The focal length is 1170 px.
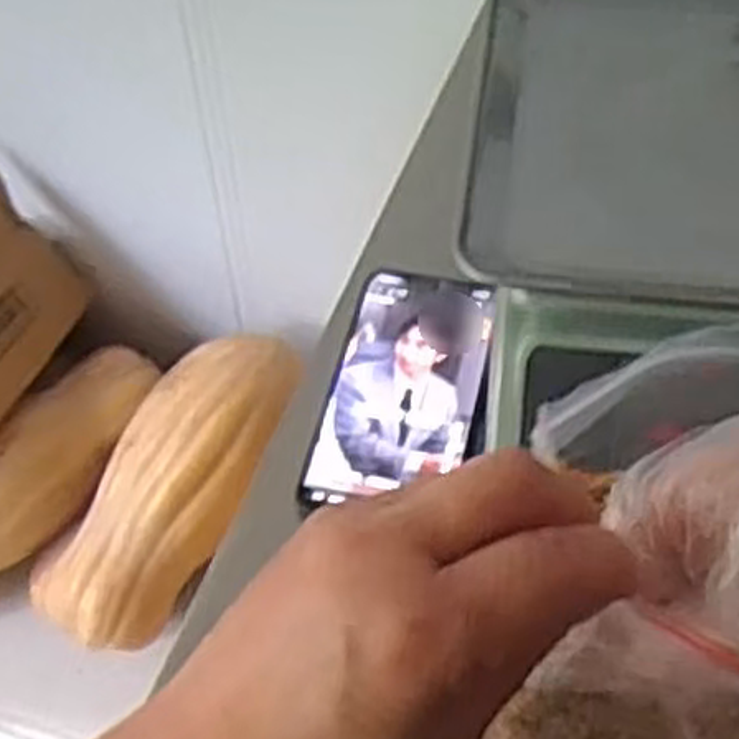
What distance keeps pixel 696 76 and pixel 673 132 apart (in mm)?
45

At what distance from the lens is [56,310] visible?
130.7 cm

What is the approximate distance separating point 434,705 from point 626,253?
13.02 inches

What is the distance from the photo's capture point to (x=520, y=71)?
1.913 ft

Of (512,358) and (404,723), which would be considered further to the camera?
(512,358)

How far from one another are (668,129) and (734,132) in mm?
32

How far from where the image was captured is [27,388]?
1.275 meters

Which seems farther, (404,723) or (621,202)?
(621,202)

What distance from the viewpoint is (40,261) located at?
50.83 inches

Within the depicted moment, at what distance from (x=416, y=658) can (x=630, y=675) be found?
10.0 centimetres

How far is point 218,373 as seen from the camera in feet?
3.963

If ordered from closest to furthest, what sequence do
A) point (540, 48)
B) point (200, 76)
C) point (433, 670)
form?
point (433, 670) → point (540, 48) → point (200, 76)

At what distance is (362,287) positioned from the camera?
66.4 centimetres

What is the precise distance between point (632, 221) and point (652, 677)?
0.928ft

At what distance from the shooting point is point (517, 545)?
0.248 m

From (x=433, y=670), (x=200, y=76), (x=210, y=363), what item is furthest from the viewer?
(x=210, y=363)

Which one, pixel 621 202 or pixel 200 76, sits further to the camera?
pixel 200 76

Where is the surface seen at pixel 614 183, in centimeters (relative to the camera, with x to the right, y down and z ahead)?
(11.6, -8.7, 55.0)

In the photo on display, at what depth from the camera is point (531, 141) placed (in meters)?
0.556

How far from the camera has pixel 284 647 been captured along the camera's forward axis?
245 mm

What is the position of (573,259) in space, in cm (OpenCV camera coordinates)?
(9.2, -4.9, 52.5)

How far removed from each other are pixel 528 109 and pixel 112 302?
859mm

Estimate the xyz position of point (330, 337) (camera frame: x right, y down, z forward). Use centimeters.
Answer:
(-2.1, -1.8, 64.2)
